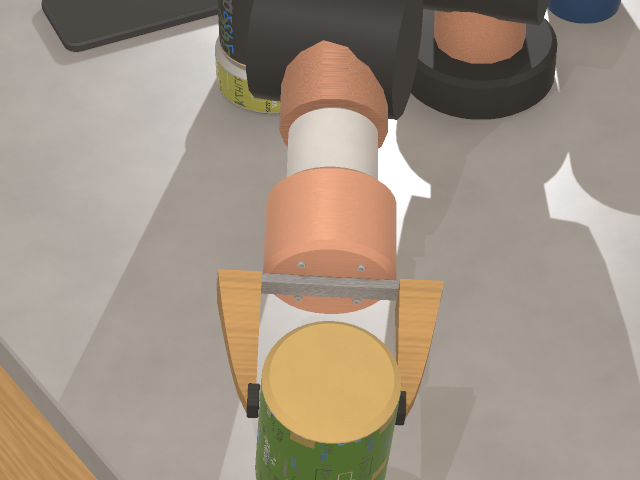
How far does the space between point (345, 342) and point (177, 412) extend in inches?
7.68

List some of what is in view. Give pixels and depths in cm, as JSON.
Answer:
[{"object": "can", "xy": [327, 405], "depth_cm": 108.8}]

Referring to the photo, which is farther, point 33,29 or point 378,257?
point 33,29

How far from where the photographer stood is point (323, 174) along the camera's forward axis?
1192mm

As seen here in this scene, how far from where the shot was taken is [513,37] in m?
1.462

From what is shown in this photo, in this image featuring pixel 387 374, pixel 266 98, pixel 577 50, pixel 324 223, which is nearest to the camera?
pixel 387 374

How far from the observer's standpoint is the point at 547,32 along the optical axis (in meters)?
1.493

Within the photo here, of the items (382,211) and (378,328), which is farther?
(378,328)

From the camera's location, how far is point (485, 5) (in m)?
1.422

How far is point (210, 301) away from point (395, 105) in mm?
181

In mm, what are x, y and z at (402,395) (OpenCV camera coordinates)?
(45, 86, 1149)

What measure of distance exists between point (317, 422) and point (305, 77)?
0.824 feet

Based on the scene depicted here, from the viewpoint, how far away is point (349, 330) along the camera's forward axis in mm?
1115

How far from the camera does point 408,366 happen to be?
1.160 metres

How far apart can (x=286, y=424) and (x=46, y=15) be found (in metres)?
0.583

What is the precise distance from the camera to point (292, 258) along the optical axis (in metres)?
1.176

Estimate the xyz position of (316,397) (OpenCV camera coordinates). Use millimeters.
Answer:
(-2, 82, 1091)

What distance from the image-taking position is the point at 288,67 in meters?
1.263
